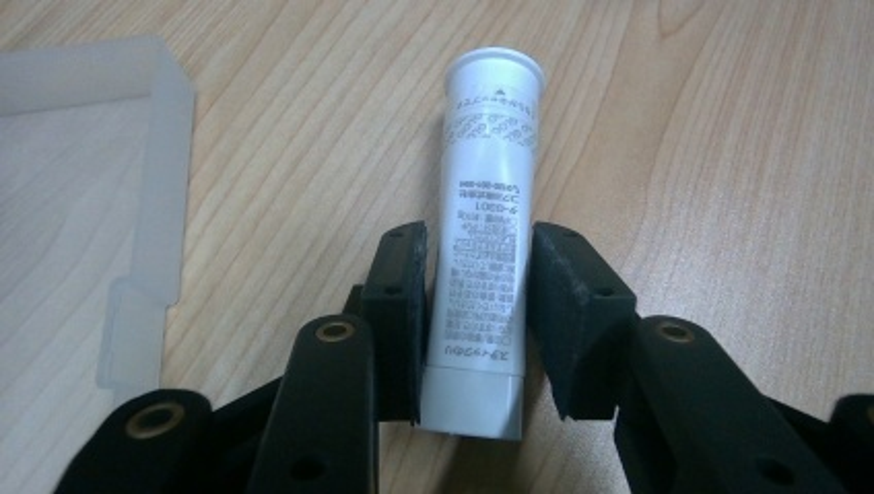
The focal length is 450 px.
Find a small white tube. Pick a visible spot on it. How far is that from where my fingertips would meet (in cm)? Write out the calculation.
Where the fingertips would meet: at (477, 272), depth: about 11.2 cm
Small white tube: at (475, 367), depth: about 7.8 cm
Forward = object depth - fingertip depth = 7.8 - 11.2 = -3.4 cm
Right of the fingertips: about -0.4 cm
Down from the fingertips: about 1.4 cm
Straight-line distance = sqrt(forward^2 + right^2 + down^2) = sqrt((-3.4)^2 + (-0.4)^2 + 1.4^2) = 3.7 cm
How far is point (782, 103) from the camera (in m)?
0.131
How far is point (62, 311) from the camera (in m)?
0.111
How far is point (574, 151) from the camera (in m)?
0.126
